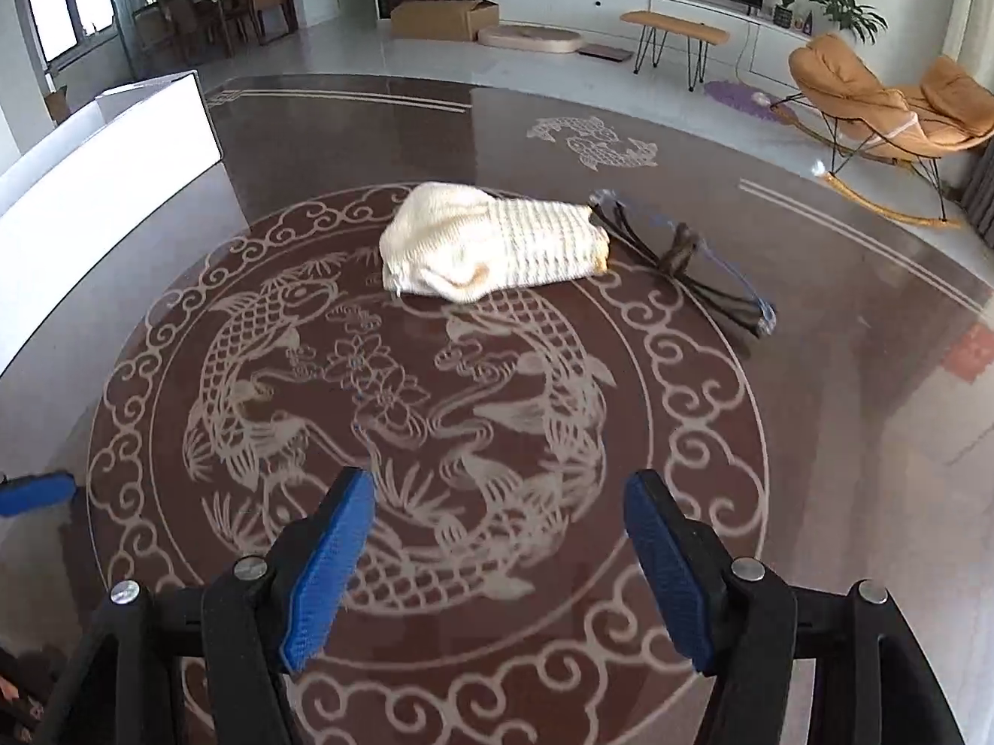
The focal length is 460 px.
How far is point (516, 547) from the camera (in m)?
0.153
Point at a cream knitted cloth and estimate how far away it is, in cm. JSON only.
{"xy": [456, 242], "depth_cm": 20.3}
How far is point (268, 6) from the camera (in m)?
2.977
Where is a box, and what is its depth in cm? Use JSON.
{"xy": [418, 18], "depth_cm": 231.6}
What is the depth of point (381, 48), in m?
2.402
